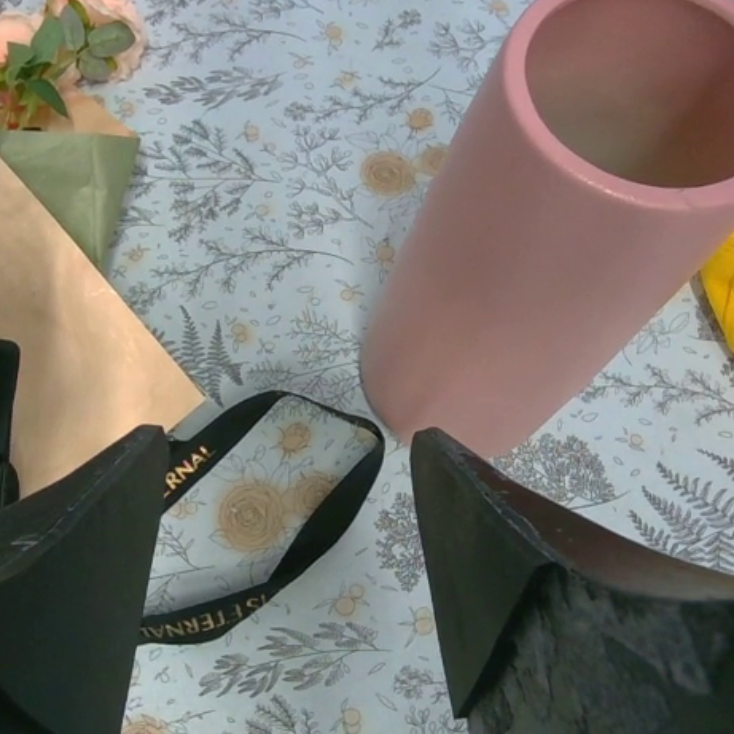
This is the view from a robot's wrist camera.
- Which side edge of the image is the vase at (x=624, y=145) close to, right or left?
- right
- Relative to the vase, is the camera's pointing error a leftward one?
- yes
